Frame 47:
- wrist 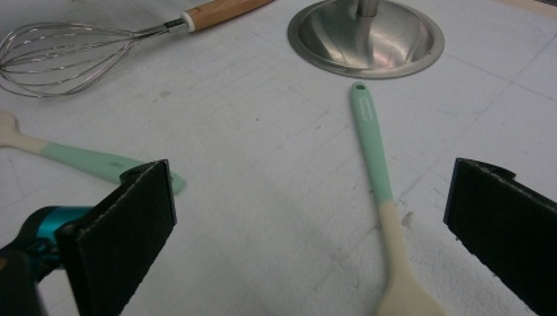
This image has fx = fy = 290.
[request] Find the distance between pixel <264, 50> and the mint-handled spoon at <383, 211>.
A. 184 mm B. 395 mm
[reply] A.
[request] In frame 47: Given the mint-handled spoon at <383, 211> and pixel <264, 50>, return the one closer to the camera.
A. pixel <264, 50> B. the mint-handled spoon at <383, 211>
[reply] B.
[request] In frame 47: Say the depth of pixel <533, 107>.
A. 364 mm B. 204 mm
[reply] B.
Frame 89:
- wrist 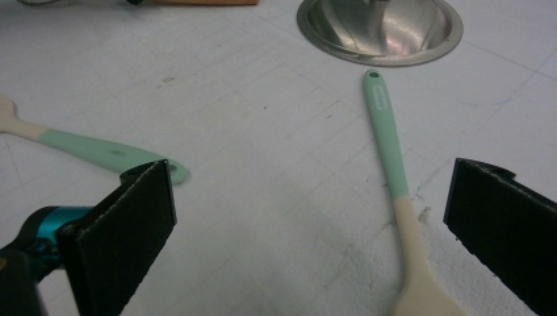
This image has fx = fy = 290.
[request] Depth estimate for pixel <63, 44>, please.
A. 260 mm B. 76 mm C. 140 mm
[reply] A.
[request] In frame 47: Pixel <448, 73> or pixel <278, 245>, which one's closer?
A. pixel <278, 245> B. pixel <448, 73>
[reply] A.
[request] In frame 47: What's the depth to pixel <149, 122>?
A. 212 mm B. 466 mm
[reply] A.
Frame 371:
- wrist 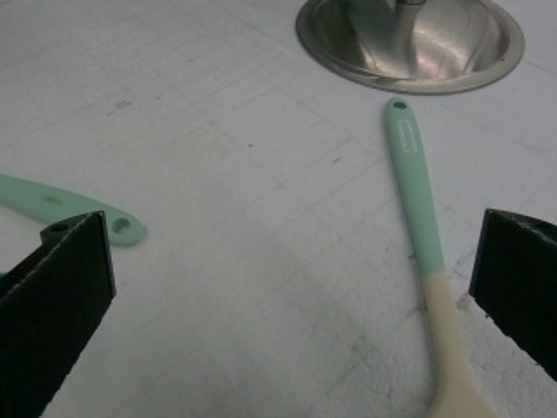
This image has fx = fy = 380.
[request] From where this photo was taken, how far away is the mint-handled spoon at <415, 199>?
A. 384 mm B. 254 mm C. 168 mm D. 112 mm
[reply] C.
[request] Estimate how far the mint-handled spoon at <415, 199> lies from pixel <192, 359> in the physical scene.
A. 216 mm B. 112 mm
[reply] B.
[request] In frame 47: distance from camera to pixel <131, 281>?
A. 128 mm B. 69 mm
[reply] B.
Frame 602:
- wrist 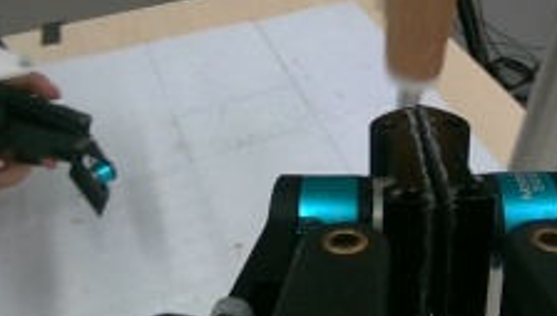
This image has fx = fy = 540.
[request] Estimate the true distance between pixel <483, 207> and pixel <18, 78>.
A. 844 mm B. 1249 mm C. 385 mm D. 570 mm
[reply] C.
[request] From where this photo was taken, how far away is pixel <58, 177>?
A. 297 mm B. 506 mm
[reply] B.
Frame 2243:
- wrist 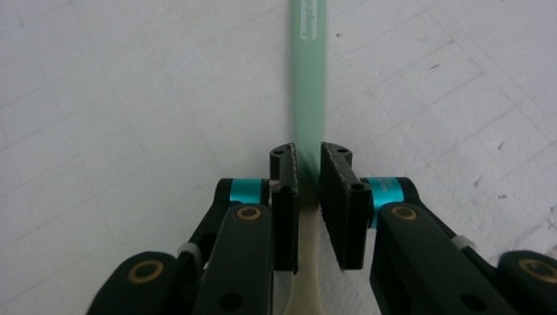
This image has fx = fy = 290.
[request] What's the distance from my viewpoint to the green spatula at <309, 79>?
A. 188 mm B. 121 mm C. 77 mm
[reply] B.
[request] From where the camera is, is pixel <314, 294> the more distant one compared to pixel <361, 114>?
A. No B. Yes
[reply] A.
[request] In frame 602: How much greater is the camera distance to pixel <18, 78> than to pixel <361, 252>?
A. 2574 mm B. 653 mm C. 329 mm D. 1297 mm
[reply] C.
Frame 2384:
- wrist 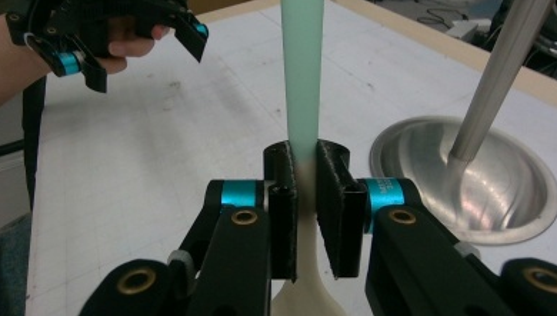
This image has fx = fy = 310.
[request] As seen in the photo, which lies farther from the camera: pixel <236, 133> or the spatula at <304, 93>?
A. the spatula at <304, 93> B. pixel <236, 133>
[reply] B.
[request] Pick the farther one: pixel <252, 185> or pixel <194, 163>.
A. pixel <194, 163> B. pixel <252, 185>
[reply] A.
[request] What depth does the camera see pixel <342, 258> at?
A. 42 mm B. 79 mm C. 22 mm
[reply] B.
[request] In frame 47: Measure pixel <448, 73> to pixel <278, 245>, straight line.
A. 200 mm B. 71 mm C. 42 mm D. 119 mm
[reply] A.
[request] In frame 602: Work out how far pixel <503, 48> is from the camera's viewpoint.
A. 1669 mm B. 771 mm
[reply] A.
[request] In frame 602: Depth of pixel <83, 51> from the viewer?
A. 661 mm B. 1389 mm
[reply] A.
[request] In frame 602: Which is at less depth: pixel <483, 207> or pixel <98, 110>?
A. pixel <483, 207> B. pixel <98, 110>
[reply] A.
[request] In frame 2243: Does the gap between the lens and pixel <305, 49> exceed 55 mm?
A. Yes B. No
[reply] A.
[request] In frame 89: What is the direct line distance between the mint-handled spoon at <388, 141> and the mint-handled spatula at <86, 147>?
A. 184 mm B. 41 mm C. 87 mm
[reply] A.
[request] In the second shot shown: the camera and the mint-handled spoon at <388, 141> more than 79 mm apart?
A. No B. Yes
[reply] B.
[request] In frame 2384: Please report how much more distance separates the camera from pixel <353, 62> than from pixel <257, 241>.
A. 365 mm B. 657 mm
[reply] A.
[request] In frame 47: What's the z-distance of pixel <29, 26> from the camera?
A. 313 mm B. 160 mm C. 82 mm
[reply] A.
